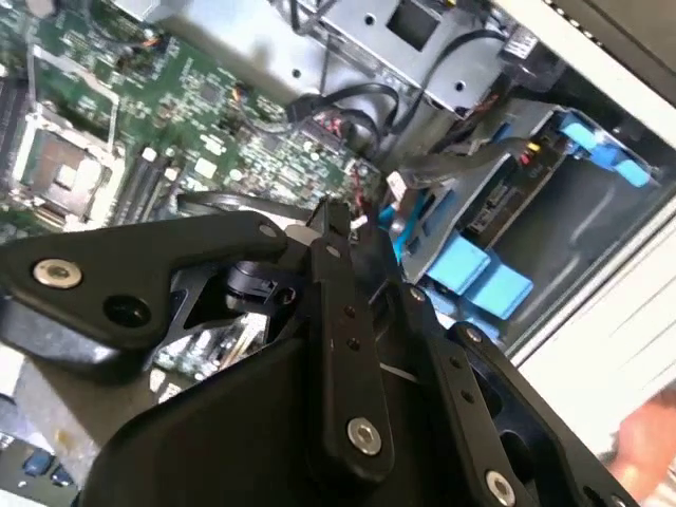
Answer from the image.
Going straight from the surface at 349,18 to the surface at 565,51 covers 11.2 cm.
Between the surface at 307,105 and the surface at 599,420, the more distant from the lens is the surface at 599,420.
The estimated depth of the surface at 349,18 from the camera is 22.0 cm.
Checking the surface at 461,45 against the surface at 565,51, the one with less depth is the surface at 565,51.
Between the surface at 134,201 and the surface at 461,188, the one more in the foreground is the surface at 461,188.
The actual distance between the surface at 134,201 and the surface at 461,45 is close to 26.8 cm.
